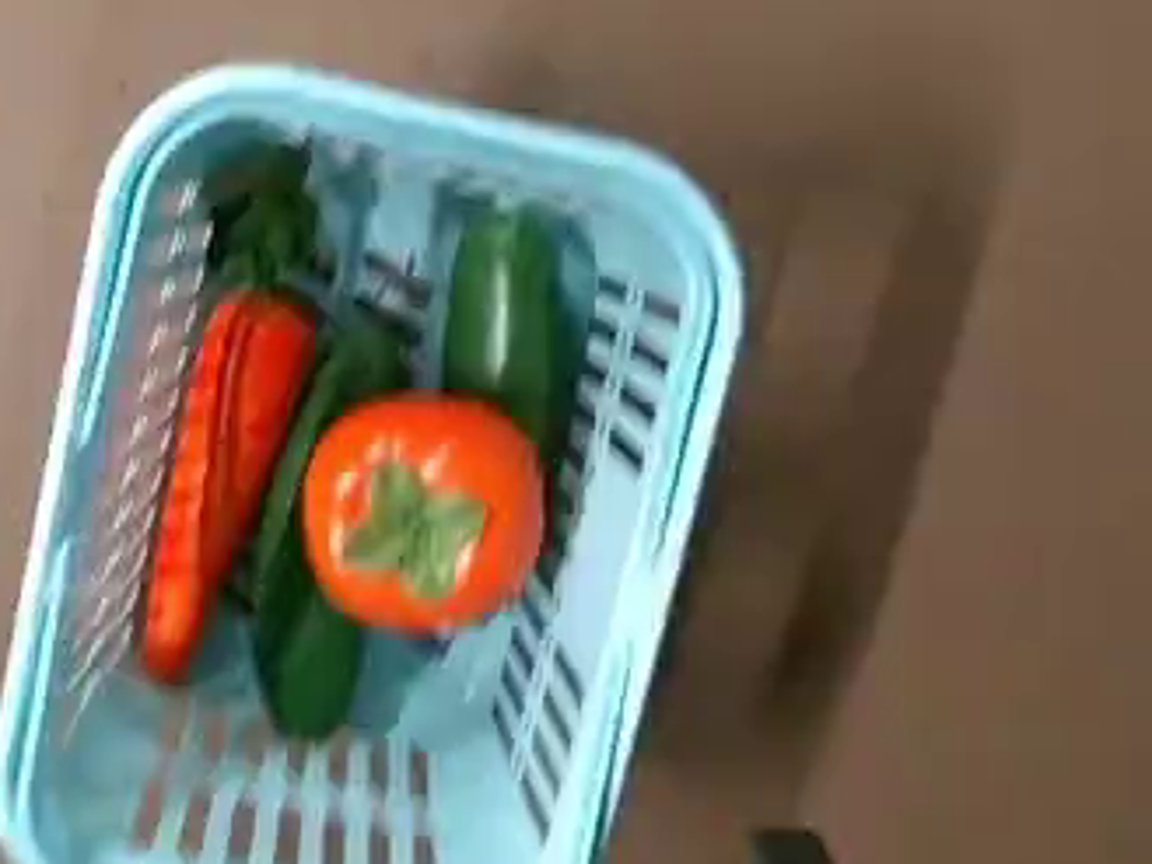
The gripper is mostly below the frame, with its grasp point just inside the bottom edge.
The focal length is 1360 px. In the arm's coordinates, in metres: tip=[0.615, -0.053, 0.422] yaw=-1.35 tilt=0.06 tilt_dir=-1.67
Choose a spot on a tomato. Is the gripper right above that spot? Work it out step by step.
Tomato: at (425, 508)
Spot straight below the gripper: (362, 374)
Gap right in the image ~ 0.022 m
Gap up in the image ~ -0.040 m
Image right, in the arm's axes = (cos(yaw), sin(yaw)) = (cos(-1.35), sin(-1.35)) = (0.219, -0.976)
Image up, in the arm's axes = (-sin(yaw), cos(yaw)) = (0.976, 0.219)
Move = gap right * image right + gap up * image up = 0.022 * (0.219, -0.976) + (-0.040) * (0.976, 0.219) = (-0.034, -0.030) m
Target = tip + move = (0.615, -0.053) + (-0.034, -0.030) = (0.581, -0.083) m
Distance to move = sqrt((-0.034)**2 + (-0.030)**2) = 0.045 m
Lined up (within 0.02 m)? 0.045 >= 0.02, so no
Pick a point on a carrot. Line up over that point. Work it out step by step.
Carrot: at (222, 435)
Spot straight below the gripper: (362, 374)
Gap right in the image ~ -0.055 m
Gap up in the image ~ -0.020 m
Image right, in the arm's axes = (cos(yaw), sin(yaw)) = (cos(-1.35), sin(-1.35)) = (0.219, -0.976)
Image up, in the arm's axes = (-sin(yaw), cos(yaw)) = (0.976, 0.219)
Move = gap right * image right + gap up * image up = -0.055 * (0.219, -0.976) + (-0.020) * (0.976, 0.219) = (-0.032, 0.049) m
Target = tip + move = (0.615, -0.053) + (-0.032, 0.049) = (0.583, -0.004) m
Distance to move = sqrt((-0.032)**2 + 0.049**2) = 0.059 m
Lined up to begin with (within 0.02 m)? 0.059 >= 0.02, so no
